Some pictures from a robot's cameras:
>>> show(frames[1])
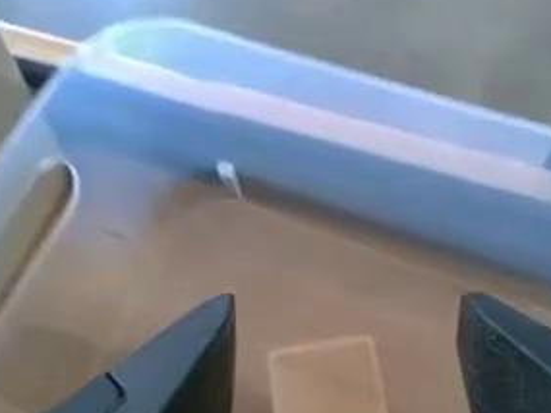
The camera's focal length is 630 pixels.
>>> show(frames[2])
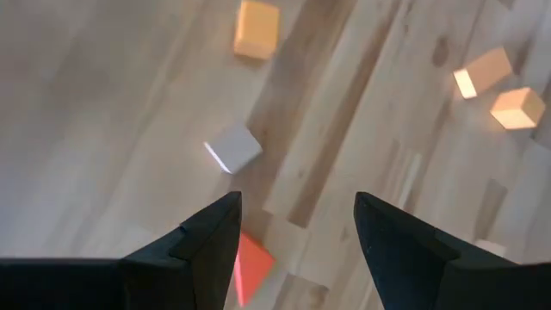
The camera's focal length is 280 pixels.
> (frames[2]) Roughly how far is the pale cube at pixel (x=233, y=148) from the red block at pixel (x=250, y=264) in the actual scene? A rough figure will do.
8 cm
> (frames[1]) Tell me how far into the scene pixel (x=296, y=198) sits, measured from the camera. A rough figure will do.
22 cm
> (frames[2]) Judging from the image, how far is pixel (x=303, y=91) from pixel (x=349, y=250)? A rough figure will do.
15 cm
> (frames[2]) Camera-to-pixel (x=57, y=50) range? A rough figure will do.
19 cm
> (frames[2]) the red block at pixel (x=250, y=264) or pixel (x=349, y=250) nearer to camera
The red block at pixel (x=250, y=264)
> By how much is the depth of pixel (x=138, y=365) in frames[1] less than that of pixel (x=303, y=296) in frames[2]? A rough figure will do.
16 cm
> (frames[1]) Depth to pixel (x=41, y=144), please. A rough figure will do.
16 cm
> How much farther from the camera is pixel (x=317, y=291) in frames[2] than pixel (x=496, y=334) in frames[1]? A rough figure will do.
15 cm
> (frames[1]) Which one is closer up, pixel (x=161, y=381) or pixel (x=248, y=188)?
Pixel (x=161, y=381)
